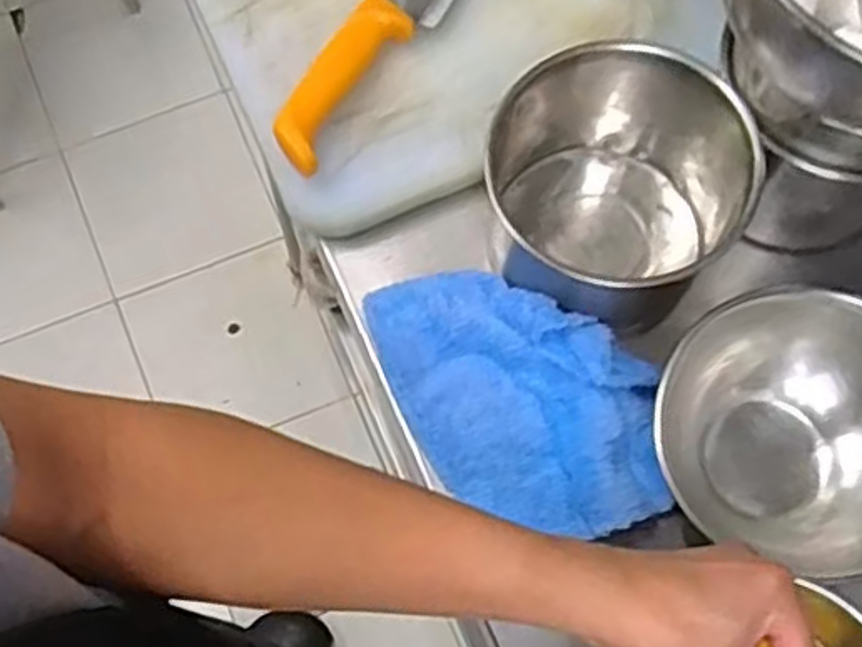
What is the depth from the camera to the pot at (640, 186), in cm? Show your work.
Opposite edges: (623, 41), (623, 334)
True span across the line of sight ~ 18.4 cm
Span in pixels = 334 - 41 = 293 px
Focal length ~ 960 px
Depth = focal length * true span / span in pixels = 960 * 18.4 / 293 = 60.3 cm
